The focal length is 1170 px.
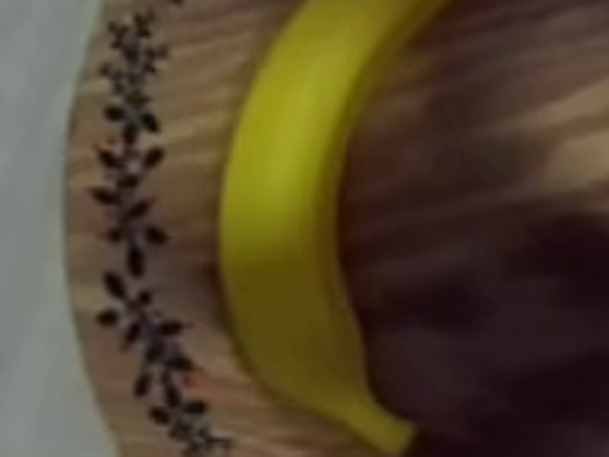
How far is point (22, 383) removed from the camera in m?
0.36

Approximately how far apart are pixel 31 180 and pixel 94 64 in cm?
4.4

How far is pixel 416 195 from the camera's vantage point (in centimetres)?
32.5

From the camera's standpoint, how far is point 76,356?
35.8cm

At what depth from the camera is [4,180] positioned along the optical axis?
14.40 inches

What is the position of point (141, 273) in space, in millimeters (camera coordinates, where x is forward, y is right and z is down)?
(343, -48, 13)

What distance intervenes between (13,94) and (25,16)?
0.083 ft

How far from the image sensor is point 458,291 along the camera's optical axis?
12.67 inches

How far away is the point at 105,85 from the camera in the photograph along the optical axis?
346 mm

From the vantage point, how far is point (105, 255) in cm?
34.5

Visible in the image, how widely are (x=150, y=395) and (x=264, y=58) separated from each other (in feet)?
0.34

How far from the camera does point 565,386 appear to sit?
1.025 ft

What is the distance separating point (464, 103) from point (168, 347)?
0.365ft

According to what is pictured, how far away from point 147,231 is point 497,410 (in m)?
0.11

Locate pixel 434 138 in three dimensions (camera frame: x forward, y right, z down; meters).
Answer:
(0.323, 0.036, -0.025)

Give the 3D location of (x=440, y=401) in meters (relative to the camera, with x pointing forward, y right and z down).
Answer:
(0.323, 0.038, 0.049)

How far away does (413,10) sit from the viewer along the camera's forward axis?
0.30m

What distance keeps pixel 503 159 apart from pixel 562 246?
0.03m
